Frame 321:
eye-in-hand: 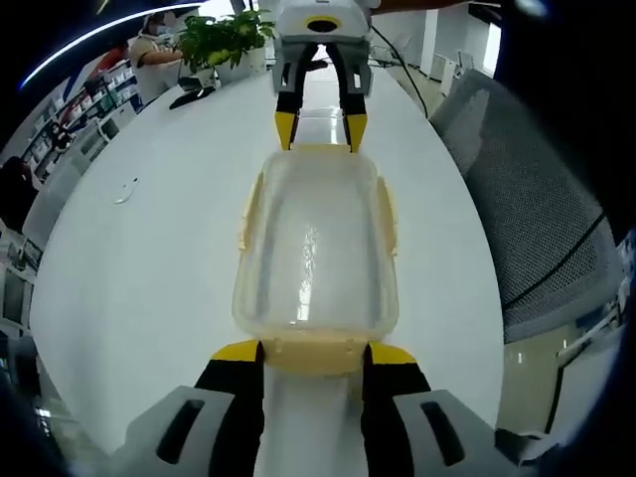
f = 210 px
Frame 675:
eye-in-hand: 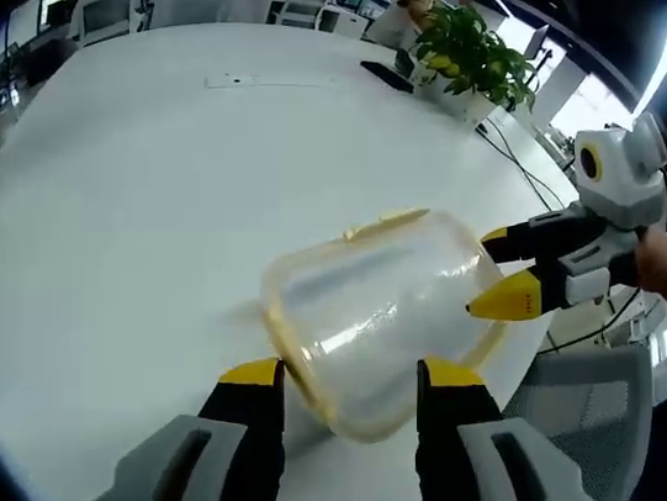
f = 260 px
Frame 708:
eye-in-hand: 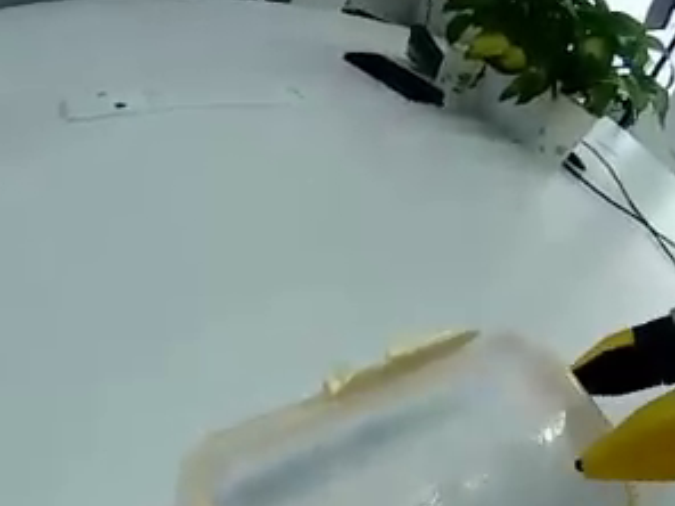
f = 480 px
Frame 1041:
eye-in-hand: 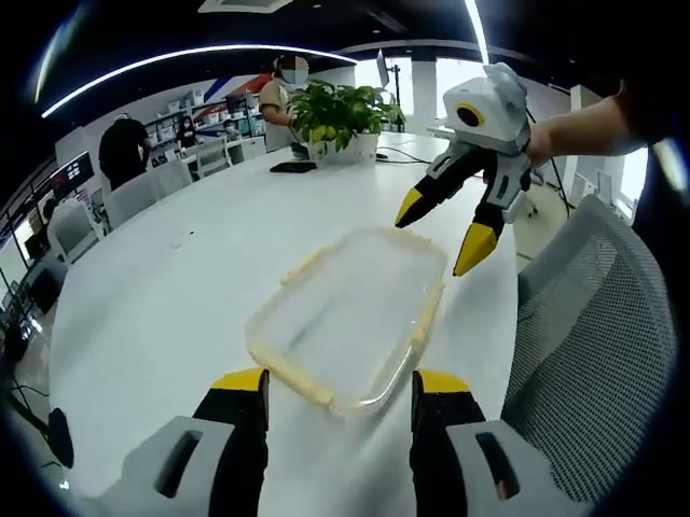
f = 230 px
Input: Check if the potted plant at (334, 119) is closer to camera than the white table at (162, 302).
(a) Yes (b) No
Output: b
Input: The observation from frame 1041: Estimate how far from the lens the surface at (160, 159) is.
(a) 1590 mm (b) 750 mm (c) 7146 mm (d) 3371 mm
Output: d
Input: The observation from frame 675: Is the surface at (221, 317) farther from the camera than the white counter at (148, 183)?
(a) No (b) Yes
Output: a
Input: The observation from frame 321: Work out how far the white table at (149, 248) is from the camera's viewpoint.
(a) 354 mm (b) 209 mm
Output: b
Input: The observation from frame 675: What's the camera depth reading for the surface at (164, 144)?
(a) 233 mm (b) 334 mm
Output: a
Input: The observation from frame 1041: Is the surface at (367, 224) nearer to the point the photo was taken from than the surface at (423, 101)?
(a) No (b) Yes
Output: b
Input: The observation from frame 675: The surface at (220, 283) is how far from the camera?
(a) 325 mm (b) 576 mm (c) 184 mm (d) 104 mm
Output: c
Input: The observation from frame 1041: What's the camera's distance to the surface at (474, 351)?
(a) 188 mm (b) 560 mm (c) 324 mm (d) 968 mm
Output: a
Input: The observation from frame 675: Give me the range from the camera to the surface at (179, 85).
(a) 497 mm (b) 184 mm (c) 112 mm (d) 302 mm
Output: d
